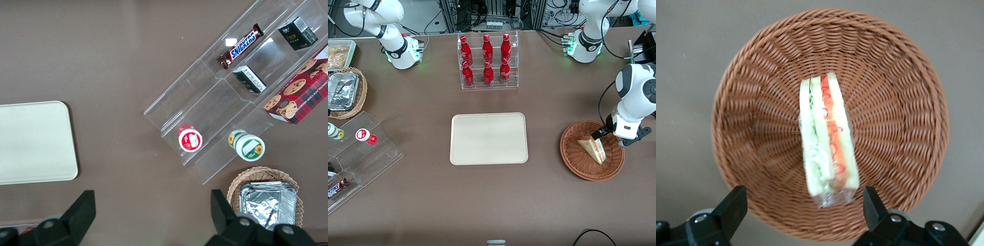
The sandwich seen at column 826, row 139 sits 19.7 cm from the camera.
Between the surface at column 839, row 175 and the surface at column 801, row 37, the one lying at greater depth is the surface at column 801, row 37.
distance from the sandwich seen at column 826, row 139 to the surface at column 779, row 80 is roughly 12.6 cm
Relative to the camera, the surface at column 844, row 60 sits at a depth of 27.2 cm.
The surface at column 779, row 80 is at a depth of 27.5 cm.
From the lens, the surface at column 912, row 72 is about 24.4 cm away.
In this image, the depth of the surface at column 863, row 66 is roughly 27.5 cm.
